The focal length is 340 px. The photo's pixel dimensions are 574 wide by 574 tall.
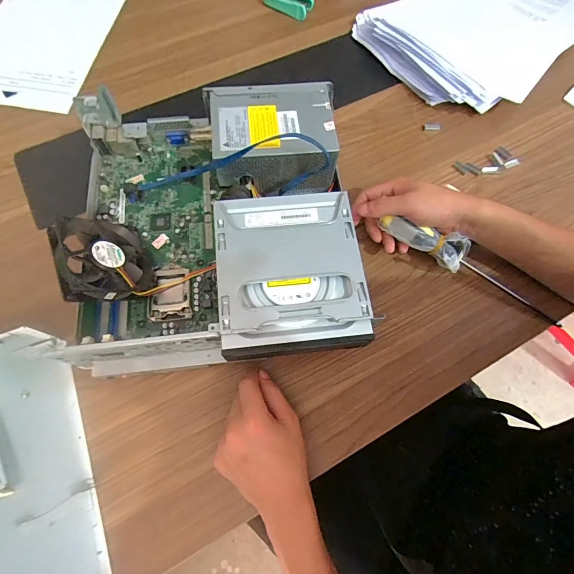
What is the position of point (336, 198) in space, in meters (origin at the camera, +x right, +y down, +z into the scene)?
(0.054, -0.098, 0.377)

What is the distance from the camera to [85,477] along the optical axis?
0.343 metres

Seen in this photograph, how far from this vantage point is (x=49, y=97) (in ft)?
1.689

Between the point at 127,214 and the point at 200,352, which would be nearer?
the point at 200,352

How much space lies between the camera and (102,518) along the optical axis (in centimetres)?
33.3

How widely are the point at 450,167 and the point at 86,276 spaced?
49.9cm

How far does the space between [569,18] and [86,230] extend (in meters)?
0.870

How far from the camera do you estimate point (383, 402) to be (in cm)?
37.4

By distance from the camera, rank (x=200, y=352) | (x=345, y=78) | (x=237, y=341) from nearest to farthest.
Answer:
(x=237, y=341), (x=200, y=352), (x=345, y=78)

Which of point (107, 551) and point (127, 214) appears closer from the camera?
point (107, 551)

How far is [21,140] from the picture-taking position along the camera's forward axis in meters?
0.483

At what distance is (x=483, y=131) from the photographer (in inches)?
21.00

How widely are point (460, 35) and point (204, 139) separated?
56.6cm

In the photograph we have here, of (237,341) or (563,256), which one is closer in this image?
(237,341)

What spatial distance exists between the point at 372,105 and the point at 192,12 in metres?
0.351

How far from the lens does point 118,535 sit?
1.078 feet

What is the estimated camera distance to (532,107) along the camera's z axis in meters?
0.546

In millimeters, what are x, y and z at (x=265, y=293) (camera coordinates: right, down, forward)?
(-21, 6, 334)

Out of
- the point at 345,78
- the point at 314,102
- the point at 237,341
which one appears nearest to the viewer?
the point at 237,341

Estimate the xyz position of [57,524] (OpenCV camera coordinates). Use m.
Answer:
(-0.222, 0.229, 0.328)

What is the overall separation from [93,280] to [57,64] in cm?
41.7

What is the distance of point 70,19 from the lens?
0.554 m

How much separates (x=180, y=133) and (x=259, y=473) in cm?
43.9
